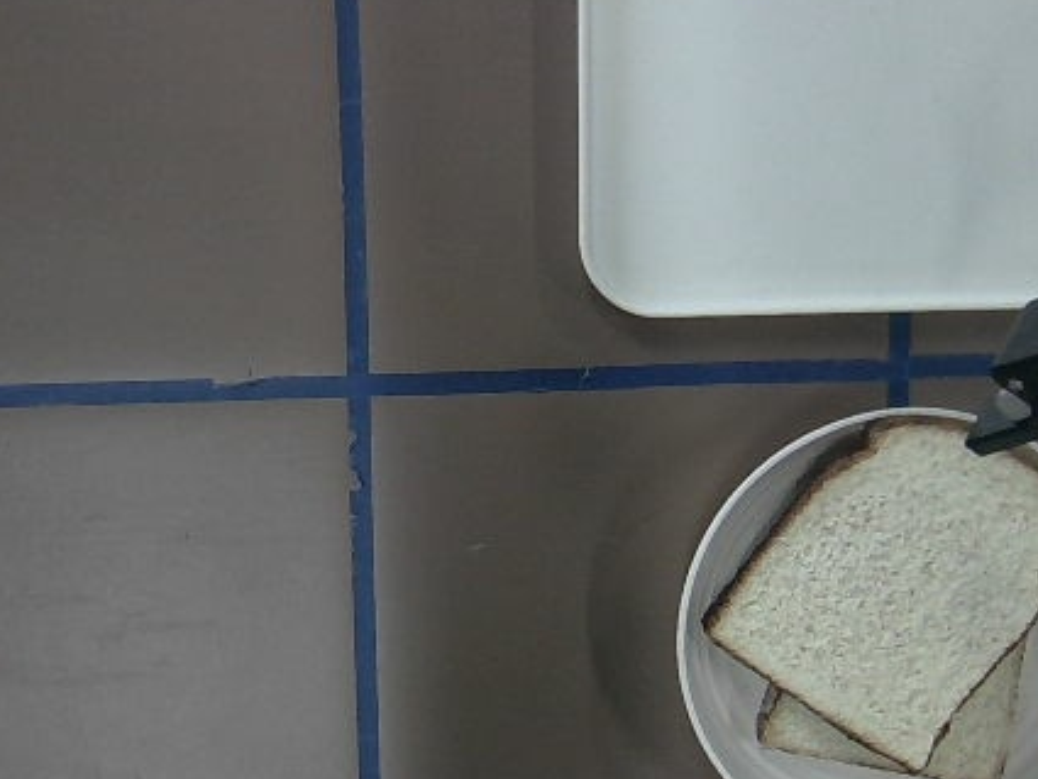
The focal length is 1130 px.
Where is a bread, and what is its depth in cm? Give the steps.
Pixel: (878, 604)
Endpoints: (800, 498), (1006, 654)
Size in the image = sqrt((1006 - 800)^2 + (654 - 498)^2) = 258 px
True size: about 11.0 cm
Depth = focal length * true size / size in the image = 1130 * 11.0 / 258 = 48.2 cm
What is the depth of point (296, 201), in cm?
49.7
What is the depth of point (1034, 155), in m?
0.495
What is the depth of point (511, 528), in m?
0.514
